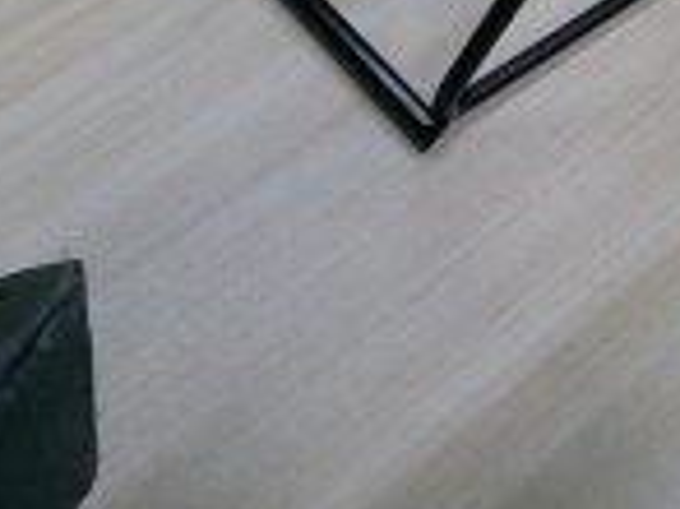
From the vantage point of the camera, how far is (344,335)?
0.452ft

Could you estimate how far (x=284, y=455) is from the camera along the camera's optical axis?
0.13 meters

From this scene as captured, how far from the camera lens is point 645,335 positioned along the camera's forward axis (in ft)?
0.47

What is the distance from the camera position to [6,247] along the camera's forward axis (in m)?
0.14

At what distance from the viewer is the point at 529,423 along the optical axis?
0.14 m

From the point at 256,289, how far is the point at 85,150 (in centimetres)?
3.3

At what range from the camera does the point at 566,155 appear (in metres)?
0.15

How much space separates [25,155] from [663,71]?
10.1 centimetres

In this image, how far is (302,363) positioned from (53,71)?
0.193 feet

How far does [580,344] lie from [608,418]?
0.01m

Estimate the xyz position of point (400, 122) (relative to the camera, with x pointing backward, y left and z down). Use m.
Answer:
(-0.153, -0.009, -0.020)

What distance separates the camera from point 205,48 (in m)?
0.16

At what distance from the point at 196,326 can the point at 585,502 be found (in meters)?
0.06

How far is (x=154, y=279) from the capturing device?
0.14m

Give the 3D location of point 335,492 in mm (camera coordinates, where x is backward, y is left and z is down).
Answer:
(-128, 1, 31)

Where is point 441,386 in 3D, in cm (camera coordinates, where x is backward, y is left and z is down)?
(-13.6, -1.4, 1.8)

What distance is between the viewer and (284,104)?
0.502 ft

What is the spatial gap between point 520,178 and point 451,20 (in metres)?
0.03
